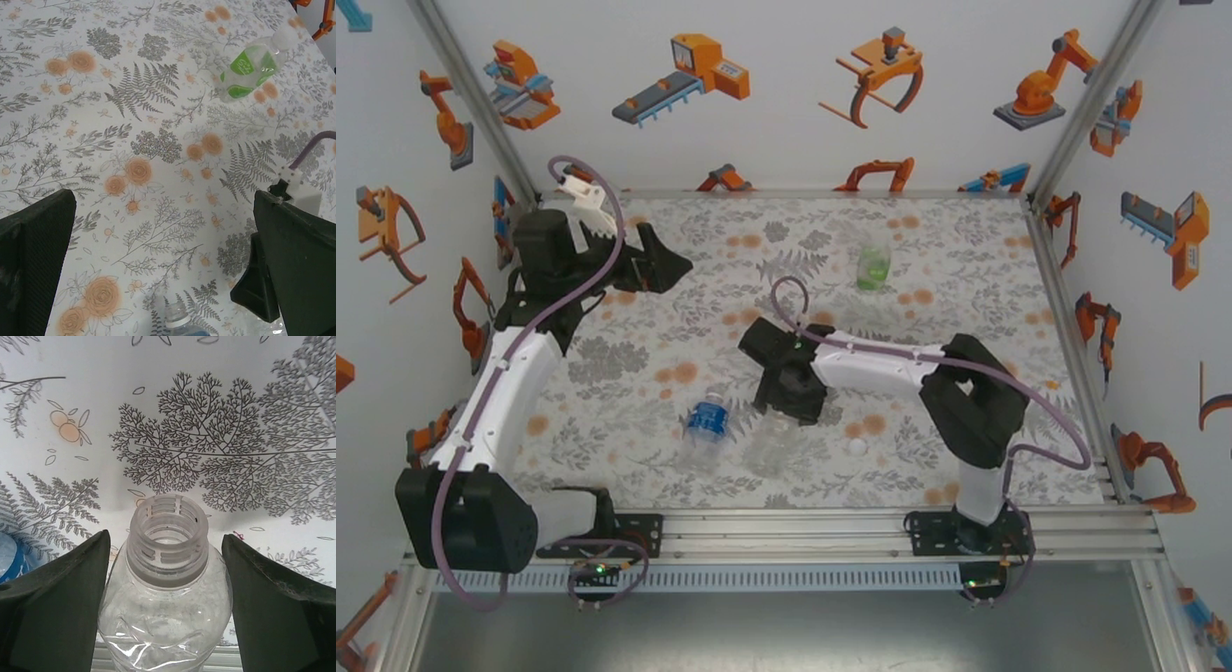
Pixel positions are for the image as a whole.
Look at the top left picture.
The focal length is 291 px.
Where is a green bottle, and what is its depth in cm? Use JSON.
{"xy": [245, 69], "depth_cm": 47.3}
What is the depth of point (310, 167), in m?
0.580
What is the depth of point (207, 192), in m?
0.464
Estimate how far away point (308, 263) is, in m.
0.090
